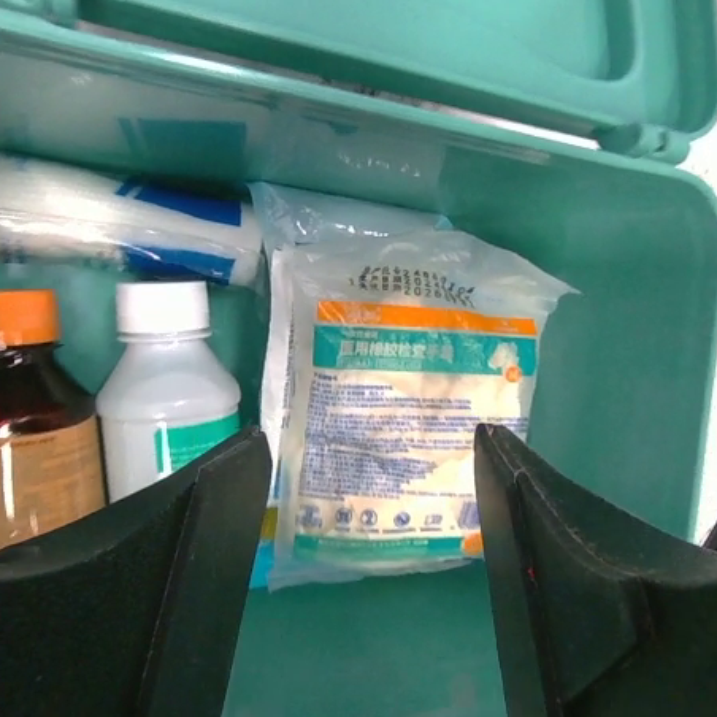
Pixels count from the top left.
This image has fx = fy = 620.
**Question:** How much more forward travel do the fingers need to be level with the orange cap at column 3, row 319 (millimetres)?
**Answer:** 42 millimetres

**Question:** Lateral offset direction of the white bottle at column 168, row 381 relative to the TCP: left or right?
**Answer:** Left

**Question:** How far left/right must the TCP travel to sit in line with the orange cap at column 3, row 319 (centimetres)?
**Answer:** Left: 10.7 centimetres

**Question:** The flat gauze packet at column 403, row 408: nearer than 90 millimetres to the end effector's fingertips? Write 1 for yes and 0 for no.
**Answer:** 1

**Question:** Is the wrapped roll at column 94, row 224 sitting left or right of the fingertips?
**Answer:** Left

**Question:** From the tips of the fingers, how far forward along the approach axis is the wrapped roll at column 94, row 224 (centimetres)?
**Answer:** 7.2 centimetres

